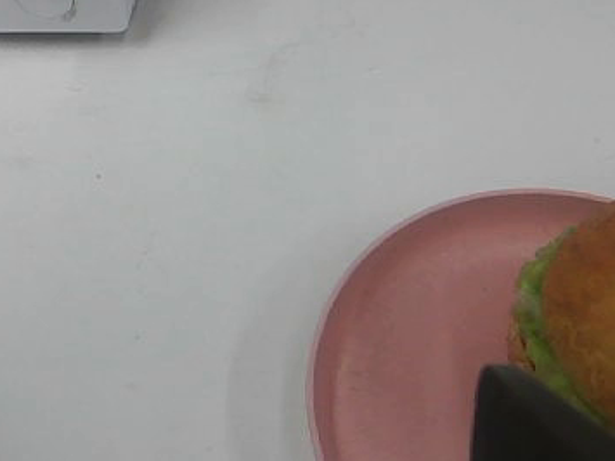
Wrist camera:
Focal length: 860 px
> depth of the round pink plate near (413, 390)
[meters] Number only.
0.381
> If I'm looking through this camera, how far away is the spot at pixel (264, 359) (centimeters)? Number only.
39.7
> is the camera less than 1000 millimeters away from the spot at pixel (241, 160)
yes
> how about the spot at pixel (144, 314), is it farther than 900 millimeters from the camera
no
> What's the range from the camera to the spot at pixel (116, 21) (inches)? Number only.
19.9
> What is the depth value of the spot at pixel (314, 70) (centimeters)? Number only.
51.2
